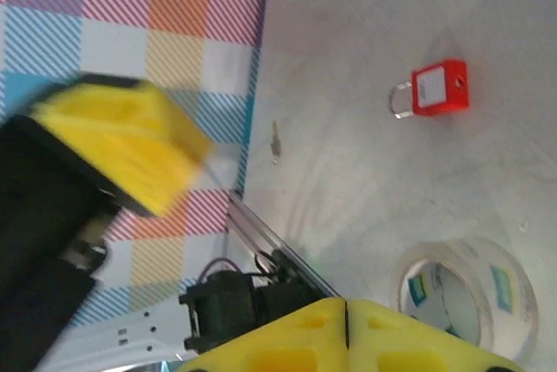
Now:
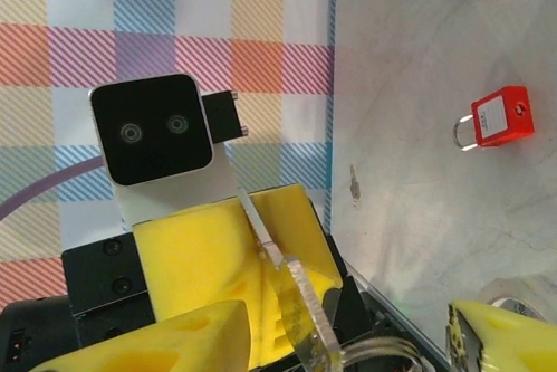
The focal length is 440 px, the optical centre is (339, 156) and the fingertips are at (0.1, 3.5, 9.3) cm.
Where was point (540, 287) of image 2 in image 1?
[461, 251]
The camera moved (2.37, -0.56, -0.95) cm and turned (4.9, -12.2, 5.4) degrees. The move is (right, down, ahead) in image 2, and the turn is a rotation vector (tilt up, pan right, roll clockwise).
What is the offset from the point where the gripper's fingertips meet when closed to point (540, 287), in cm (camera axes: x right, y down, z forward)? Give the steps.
In image 1: (461, 251)
Lens distortion: small
Corrected for the turn = (461, 251) rotated by (-4.9, 12.2, -5.4) degrees = (586, 284)
Shift in x = 586 - 540 = 46 px
Pixels from centre = 586 - 339 = 247 px
Depth = (focal length * move right - pixels from centre * move ahead) / shift = (440 * 2.37 - 247 * (-0.95)) / 46 = (1042.8 - (-234.65)) / 46 = 1277.45 / 46 = 27.8 cm
Right of the camera = (x - centre x) * depth / focal length = (540 - 339) * 27.8 / 440 = 12.7 cm
Down from the camera = (y - centre y) * depth / focal length = (287 - 156) * 27.8 / 440 = 8.3 cm
Offset = (right, down, depth) - fingertips = (12.7, 8.3, 27.8) - (0.1, 3.5, 9.3) = (12.6, 4.8, 18.5) cm
Would closing now pinch that exact spot? no
